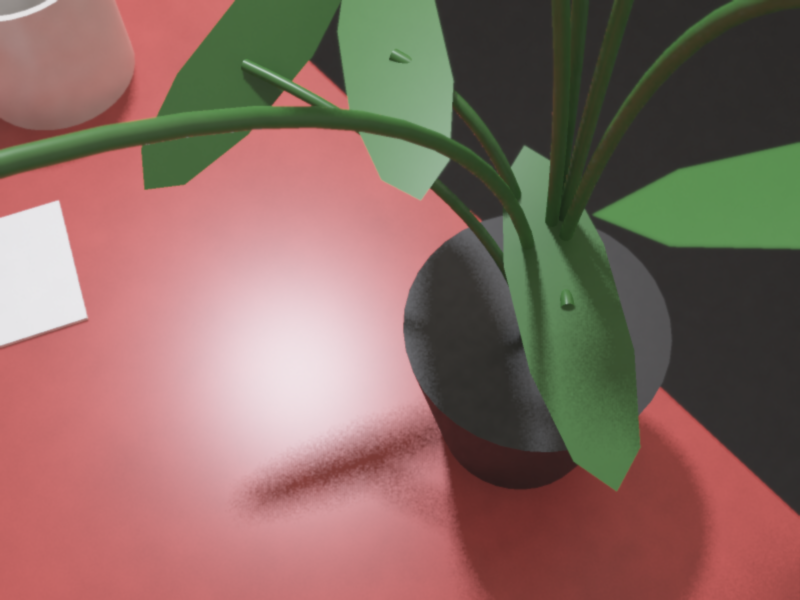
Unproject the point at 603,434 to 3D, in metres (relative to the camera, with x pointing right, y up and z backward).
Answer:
(0.055, -0.036, -0.262)

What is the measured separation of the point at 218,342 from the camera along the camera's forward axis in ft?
1.432

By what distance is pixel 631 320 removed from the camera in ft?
1.123

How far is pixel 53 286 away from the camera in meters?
0.450

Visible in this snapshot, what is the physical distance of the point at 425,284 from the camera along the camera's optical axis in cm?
35.1

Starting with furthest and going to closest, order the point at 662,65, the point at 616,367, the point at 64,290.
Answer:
the point at 64,290, the point at 616,367, the point at 662,65

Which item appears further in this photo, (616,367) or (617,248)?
(617,248)

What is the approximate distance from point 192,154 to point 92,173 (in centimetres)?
19.0

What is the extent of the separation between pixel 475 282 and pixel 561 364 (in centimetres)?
8.7

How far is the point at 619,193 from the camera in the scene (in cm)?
153.5

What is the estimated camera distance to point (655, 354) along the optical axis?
0.336m

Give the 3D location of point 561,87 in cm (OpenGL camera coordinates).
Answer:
(3.8, 5.0, -22.8)

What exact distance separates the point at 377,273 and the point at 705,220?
342 millimetres

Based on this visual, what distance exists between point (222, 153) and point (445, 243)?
9.1cm

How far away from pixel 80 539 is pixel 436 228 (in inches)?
8.22

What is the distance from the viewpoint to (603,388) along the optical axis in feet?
0.872

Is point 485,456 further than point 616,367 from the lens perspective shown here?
Yes

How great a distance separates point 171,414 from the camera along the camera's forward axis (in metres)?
0.420

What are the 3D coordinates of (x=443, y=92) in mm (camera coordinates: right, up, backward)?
(12, 55, -259)

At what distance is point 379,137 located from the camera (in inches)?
10.11

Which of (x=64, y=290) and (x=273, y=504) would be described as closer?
(x=273, y=504)

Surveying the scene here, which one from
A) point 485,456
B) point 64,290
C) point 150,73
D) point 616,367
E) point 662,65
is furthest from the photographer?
point 150,73
